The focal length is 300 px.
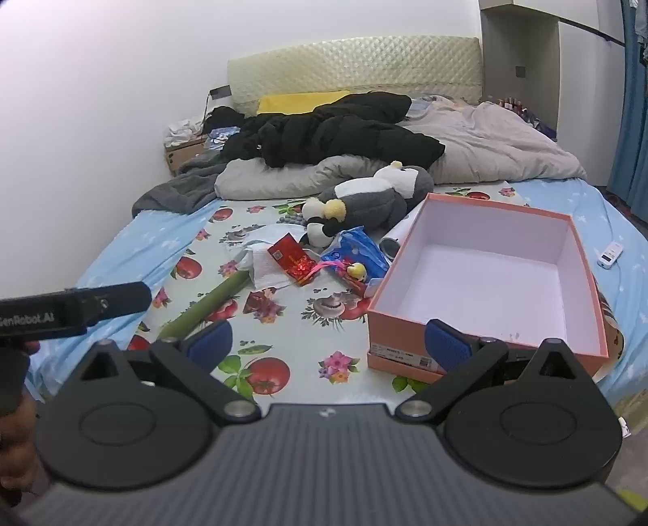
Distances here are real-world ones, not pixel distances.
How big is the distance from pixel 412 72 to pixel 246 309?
6.266ft

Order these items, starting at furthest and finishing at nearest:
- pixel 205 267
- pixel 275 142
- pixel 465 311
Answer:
pixel 275 142 → pixel 205 267 → pixel 465 311

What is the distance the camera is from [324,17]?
5.308 ft

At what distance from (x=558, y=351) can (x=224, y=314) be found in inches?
21.35

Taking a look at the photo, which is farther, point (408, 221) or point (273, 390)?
point (408, 221)

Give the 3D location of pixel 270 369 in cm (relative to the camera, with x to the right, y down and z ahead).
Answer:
(-8.8, 17.8, 42.5)

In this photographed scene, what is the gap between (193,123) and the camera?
1811mm

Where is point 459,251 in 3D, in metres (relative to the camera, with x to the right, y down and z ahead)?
(0.270, 0.000, 0.583)

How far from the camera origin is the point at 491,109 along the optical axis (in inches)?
45.61

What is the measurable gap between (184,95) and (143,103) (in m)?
0.382

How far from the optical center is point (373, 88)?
5.957 ft

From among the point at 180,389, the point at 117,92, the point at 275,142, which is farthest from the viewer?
the point at 117,92

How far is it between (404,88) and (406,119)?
0.904 meters

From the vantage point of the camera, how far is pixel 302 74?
1799 millimetres

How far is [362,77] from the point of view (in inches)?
70.52

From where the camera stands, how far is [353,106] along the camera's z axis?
1011 mm

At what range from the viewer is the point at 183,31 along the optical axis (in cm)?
155.3

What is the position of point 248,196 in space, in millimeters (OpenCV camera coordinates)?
(-250, -175, 910)

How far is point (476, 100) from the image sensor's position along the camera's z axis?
1.759 meters

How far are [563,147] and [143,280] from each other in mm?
2362

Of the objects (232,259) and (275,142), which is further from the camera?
(275,142)

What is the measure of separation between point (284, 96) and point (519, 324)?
1.944 metres

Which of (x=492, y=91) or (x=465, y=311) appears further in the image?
(x=492, y=91)
